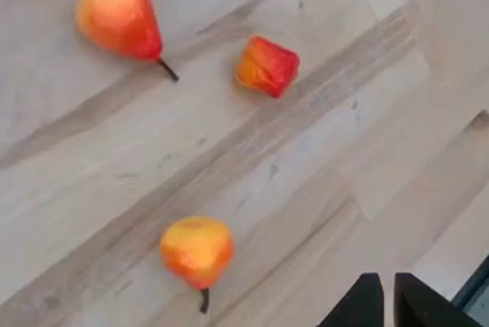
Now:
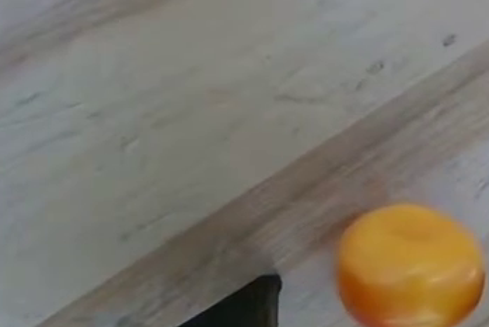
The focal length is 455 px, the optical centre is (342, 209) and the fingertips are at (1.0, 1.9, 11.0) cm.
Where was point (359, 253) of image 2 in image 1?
[170, 237]
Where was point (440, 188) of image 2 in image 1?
[214, 210]
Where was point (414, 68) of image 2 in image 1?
[187, 155]
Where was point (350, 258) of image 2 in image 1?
[166, 243]
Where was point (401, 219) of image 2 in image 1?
[189, 223]
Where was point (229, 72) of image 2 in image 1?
[92, 168]
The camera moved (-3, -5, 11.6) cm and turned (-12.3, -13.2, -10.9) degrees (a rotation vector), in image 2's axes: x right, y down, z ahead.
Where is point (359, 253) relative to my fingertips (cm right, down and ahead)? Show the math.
Same point in image 1: (170, 237)
Lens distortion: small
Corrected for the turn = (170, 237) rotated by (12.3, 13.2, 10.9) degrees = (287, 118)
Parallax in y = 118 - 253 = -135 px
Pixels from centre = 118 - 209 = -91 px
Depth = (focal length * move down - pixels from centre * move ahead) / parallax = (455 * (-5) - (-91) * 11.6) / (-135) = (-2275 - (-1055.6)) / (-135) = -1219.4 / (-135) = 9.0 cm
Right of the camera = (x - centre x) * depth / focal length = (359 - 342) * 9.0 / 455 = 0.3 cm
Down from the camera = (y - centre y) * depth / focal length = (253 - 209) * 9.0 / 455 = 0.9 cm
Offset = (right, down, depth) - fingertips = (0.3, 0.9, 9.0) - (1.0, 1.9, 11.0) = (-0.7, -1.0, -2.0) cm
If I closed now, would that point be between the fingertips? maybe
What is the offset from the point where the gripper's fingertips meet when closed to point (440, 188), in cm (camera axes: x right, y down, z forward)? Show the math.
Same point in image 1: (214, 210)
Lens distortion: small
Corrected for the turn = (214, 210) rotated by (12.3, 13.2, 10.9) degrees = (331, 98)
Parallax in x = 331 - 440 = -109 px
Pixels from centre = 331 - 342 = -11 px
Depth = (focal length * move right - pixels from centre * move ahead) / parallax = (455 * (-3) - (-11) * 11.6) / (-109) = (-1365 - (-127.6)) / (-109) = -1237.4 / (-109) = 11.4 cm
Right of the camera = (x - centre x) * depth / focal length = (440 - 342) * 11.4 / 455 = 2.5 cm
Down from the camera = (y - centre y) * depth / focal length = (188 - 209) * 11.4 / 455 = -0.5 cm
Offset = (right, down, depth) - fingertips = (2.5, -0.5, 11.4) - (1.0, 1.9, 11.0) = (1.5, -2.4, 0.4) cm
If I closed now, would that point be between the fingertips? no
